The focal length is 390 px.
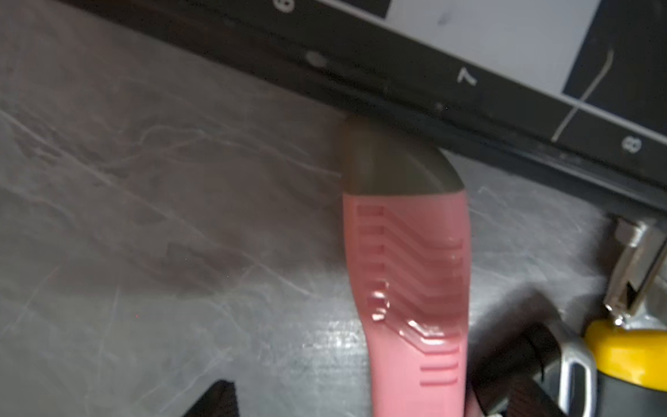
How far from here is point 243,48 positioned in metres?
0.069

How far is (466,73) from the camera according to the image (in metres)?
0.067

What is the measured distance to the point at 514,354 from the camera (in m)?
0.116

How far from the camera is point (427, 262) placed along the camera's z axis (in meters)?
0.102

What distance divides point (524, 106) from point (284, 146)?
2.57 inches

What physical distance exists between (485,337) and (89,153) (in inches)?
5.07

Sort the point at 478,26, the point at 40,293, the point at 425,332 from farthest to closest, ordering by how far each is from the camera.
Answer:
the point at 40,293 → the point at 425,332 → the point at 478,26

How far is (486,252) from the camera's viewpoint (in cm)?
11.5

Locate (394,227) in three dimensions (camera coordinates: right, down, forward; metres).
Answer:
(0.016, 0.004, 0.100)

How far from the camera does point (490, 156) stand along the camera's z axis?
0.235 ft

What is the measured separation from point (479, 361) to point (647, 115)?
0.287ft

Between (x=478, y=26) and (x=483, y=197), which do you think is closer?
(x=478, y=26)

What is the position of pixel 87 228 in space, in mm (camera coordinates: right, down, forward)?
(-70, 5, 122)

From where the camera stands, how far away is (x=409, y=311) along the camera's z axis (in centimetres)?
10.7

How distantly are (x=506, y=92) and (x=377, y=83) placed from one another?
24 mm

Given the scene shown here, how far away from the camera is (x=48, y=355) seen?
134 millimetres

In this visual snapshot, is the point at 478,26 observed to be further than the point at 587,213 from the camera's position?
No

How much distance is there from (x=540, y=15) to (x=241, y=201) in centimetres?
8.8

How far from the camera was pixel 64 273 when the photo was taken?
0.126m

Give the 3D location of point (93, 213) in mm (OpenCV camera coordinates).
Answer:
(-68, 1, 120)

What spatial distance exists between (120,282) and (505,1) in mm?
125

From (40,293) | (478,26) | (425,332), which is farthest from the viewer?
(40,293)
